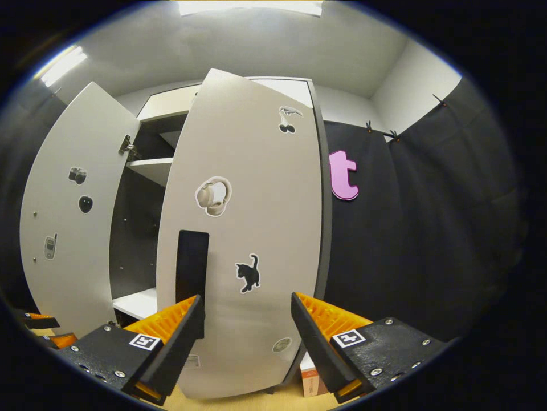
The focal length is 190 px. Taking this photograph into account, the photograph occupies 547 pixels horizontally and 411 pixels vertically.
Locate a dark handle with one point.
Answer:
(191, 268)

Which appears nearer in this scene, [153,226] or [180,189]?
[180,189]

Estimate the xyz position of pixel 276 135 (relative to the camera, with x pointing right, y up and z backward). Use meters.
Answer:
(0.009, 0.137, -0.292)

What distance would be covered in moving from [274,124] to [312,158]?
9.8 cm

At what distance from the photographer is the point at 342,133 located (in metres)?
0.895

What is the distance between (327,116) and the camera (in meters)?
1.433

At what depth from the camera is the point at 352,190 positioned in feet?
2.640

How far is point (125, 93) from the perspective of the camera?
140.9 cm

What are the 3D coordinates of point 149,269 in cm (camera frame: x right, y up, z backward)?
(-43.0, -26.0, -49.6)

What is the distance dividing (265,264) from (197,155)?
0.644 feet

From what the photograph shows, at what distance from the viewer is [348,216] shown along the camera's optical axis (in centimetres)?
77.2

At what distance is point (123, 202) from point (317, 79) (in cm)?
209.0

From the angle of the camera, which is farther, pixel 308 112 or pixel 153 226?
pixel 153 226

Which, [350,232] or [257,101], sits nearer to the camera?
[257,101]

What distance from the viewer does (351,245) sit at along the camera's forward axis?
0.733 metres

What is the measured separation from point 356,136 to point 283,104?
75.8cm

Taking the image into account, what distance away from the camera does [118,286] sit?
0.324 meters

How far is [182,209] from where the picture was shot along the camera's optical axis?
0.665ft
